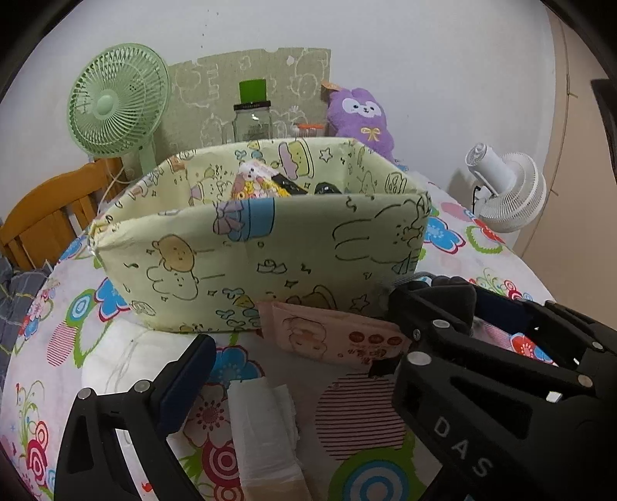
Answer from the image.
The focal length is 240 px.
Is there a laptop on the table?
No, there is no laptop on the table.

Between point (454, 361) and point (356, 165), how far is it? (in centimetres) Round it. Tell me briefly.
distance from point (356, 165) to point (454, 361) is roughly 19 centimetres

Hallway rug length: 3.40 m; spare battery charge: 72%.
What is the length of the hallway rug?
The hallway rug is 3.40 m long.

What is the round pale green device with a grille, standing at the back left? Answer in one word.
Fan

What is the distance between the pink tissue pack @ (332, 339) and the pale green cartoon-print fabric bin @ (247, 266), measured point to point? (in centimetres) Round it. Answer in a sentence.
Taking depth into account, the pink tissue pack @ (332, 339) and the pale green cartoon-print fabric bin @ (247, 266) are 6 centimetres apart.

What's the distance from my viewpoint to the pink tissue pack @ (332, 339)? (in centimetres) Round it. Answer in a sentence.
The camera is separated from the pink tissue pack @ (332, 339) by 13 centimetres.

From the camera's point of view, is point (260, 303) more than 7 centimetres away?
Yes.

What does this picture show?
A black robotic gripper reaches over a floral-covered table holding a cartoon-print bin, a pink packet, a purple plush toy and two fans.

